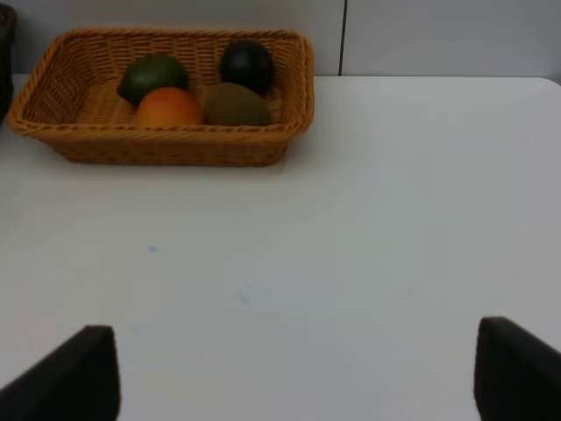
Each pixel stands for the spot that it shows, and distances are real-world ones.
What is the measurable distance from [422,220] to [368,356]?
142 mm

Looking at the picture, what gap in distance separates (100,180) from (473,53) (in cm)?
42.1

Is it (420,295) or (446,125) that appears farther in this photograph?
(446,125)

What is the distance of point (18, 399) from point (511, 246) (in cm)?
41.4

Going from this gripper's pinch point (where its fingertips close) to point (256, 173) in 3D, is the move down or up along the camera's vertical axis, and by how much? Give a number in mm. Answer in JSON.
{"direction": "up", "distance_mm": 69}

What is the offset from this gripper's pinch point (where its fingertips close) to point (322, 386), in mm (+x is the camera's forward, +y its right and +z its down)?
(230, 24, 83)

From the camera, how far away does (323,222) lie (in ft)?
1.484

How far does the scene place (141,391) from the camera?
0.349 metres

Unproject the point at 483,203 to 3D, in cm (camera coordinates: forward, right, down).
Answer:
(46.6, 17.9, -0.9)

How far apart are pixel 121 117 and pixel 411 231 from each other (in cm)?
31.5

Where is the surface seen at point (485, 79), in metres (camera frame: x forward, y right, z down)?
(0.604, 0.234, -0.153)

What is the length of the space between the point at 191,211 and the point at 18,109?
0.582 ft

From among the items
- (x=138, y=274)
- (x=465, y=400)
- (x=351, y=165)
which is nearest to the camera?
(x=465, y=400)

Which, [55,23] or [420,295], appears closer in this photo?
[420,295]

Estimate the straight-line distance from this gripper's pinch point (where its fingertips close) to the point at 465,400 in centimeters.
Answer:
26.6

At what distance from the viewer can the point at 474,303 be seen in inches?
15.49

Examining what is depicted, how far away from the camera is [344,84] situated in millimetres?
601

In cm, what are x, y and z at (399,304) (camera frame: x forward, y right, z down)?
(39.4, 8.9, 6.7)

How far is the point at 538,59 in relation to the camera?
1.948 ft

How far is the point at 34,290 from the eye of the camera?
0.407m

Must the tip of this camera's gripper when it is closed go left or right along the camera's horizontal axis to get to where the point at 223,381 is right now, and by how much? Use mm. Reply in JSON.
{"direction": "left", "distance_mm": 42}

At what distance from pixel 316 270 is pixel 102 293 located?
0.164 meters

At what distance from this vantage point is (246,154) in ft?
1.576

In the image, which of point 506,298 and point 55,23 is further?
point 55,23

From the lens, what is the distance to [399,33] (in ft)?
1.896

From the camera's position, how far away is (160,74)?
512 mm

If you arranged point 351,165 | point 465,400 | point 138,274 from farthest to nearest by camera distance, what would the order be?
point 351,165 > point 138,274 > point 465,400
